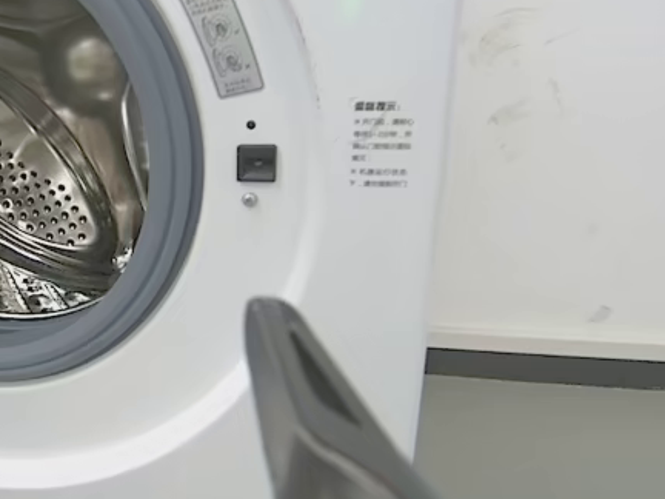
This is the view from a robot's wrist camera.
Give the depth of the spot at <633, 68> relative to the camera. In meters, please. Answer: 1.003m.
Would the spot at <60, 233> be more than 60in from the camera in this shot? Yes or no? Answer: No
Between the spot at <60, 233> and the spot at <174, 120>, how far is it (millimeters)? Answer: I get 485mm.
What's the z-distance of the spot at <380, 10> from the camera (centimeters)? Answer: 39.8cm, roughly.
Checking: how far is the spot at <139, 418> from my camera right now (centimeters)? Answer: Looks like 51.3cm.
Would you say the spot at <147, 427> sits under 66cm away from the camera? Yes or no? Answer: Yes
